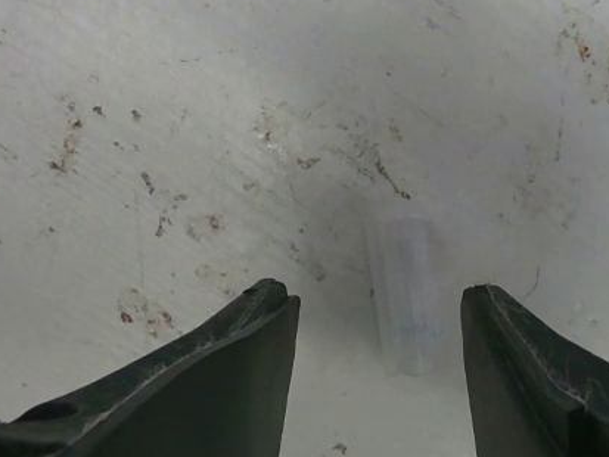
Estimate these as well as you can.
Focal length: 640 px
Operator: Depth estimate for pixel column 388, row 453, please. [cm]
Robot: 18.7 cm.
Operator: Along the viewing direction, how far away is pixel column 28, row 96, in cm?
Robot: 16.5 cm.
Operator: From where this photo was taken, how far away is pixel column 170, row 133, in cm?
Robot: 16.3 cm.
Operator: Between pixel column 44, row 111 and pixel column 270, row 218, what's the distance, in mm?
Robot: 61 mm.
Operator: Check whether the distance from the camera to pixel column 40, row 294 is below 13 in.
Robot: Yes.
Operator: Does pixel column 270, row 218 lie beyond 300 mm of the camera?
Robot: No.
